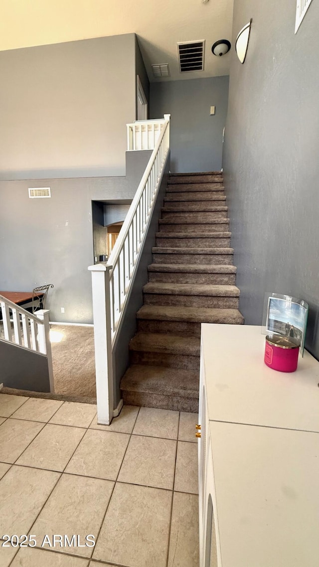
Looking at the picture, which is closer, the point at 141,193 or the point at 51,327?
the point at 141,193

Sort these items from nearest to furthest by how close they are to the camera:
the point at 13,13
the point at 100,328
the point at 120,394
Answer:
the point at 100,328 < the point at 120,394 < the point at 13,13

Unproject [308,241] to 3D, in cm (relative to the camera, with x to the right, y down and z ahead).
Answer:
(57, -16, 88)

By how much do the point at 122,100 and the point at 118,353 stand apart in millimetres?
4583

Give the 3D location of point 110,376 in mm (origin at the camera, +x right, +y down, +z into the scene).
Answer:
(-326, 620, 1523)

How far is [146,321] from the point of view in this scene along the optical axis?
6.98ft

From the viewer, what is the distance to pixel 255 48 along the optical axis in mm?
1689

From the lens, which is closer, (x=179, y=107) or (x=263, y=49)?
(x=263, y=49)

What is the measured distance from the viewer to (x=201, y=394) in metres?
1.17

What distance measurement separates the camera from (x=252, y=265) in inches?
67.9

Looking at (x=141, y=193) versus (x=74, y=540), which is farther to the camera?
(x=141, y=193)

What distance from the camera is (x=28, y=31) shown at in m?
4.02

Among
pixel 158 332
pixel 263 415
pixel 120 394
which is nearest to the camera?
pixel 263 415

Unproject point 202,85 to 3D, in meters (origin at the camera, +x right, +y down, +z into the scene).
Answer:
(0.96, -4.41, 5.11)

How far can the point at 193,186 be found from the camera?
3.65 m

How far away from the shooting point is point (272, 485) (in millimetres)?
423

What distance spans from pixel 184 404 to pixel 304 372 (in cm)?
115

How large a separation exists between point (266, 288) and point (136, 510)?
1.31 m

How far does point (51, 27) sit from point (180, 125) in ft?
9.21

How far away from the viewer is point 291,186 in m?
1.05

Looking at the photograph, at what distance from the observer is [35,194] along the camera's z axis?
4332mm

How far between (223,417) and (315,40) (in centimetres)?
133

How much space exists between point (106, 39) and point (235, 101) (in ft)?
10.7
